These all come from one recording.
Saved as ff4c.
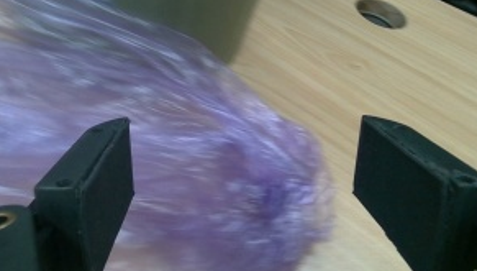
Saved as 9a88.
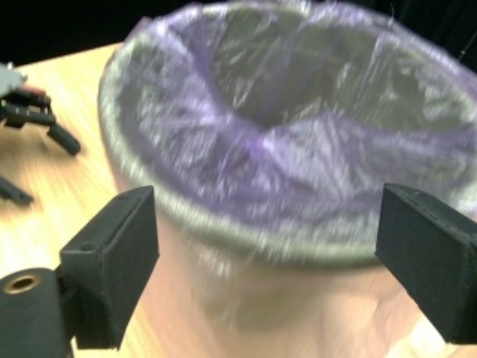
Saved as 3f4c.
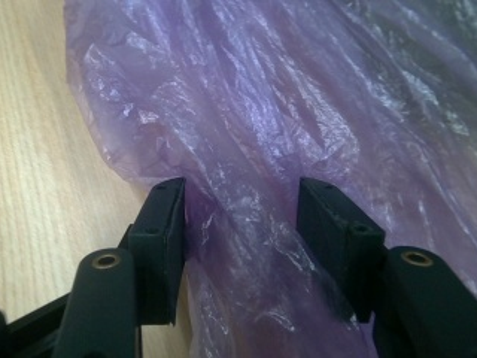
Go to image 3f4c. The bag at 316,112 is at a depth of 12.0 cm.
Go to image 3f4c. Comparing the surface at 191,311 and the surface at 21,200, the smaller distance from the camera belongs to the surface at 191,311.
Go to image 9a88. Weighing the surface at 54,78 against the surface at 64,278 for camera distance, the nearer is the surface at 64,278.
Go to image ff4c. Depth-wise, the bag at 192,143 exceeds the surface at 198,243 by 2.8 cm.
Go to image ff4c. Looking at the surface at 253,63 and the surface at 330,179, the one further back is the surface at 253,63.
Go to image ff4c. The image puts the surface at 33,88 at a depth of 19.1 cm.
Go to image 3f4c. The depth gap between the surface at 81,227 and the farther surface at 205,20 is 4.0 cm.
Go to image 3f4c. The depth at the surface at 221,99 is 11.9 cm.
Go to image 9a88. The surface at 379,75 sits 27.0 cm from the camera.
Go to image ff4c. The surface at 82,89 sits 19.7 cm from the camera.
